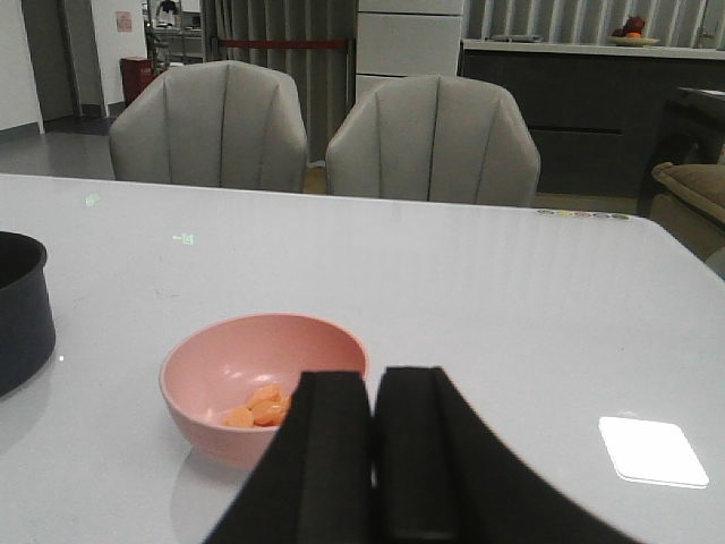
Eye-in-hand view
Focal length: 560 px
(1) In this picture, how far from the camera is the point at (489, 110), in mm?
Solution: ~1298 mm
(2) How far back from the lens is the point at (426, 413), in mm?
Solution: ~100 mm
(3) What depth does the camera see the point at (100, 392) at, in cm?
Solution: ~43.2 cm
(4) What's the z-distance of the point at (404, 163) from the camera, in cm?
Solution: ~135.5 cm
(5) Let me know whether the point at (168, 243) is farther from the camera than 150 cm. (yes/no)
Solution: No
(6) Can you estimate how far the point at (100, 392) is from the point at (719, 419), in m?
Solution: ~0.476 m
